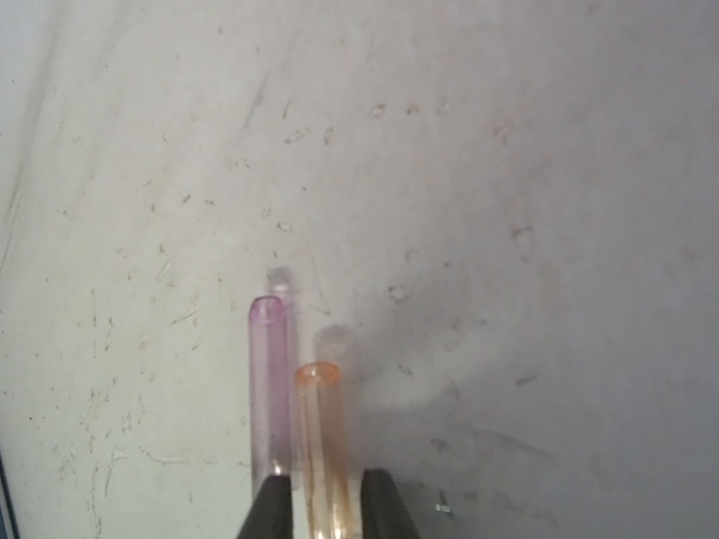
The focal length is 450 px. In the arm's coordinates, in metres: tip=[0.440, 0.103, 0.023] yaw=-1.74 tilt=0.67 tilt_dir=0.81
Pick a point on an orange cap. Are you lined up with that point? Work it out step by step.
Orange cap: at (321, 421)
Spot straight below the gripper: (335, 487)
Offset right in the picture ≈ -0.004 m
Offset up in the picture ≈ 0.012 m
Picture right, in the arm's axes = (cos(yaw), sin(yaw)) = (cos(-1.74), sin(-1.74)) = (-0.168, -0.986)
Picture up, in the arm's axes = (-sin(yaw), cos(yaw)) = (0.986, -0.168)
Move = offset right * picture right + offset up * picture up = -0.004 * (-0.168, -0.986) + 0.012 * (0.986, -0.168) = (0.013, 0.002) m
New position = tip + move = (0.440, 0.103) + (0.013, 0.002) = (0.453, 0.105) m
Length of the move = sqrt(0.013^2 + 0.002^2) = 0.013 m
Lined up (within 0.02 m)? 0.013 < 0.02, so yes
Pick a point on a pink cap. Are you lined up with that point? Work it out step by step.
Pink cap: at (270, 380)
Spot straight below the gripper: (335, 487)
Offset right in the picture ≈ -0.018 m
Offset up in the picture ≈ 0.019 m
Picture right, in the arm's axes = (cos(yaw), sin(yaw)) = (cos(-1.74), sin(-1.74)) = (-0.168, -0.986)
Picture up, in the arm's axes = (-sin(yaw), cos(yaw)) = (0.986, -0.168)
Move = offset right * picture right + offset up * picture up = -0.018 * (-0.168, -0.986) + 0.019 * (0.986, -0.168) = (0.022, 0.015) m
New position = tip + move = (0.440, 0.103) + (0.022, 0.015) = (0.462, 0.118) m
Length of the move = sqrt(0.022^2 + 0.015^2) = 0.027 m
Lined up (within 0.02 m)? 0.027 >= 0.02, so no
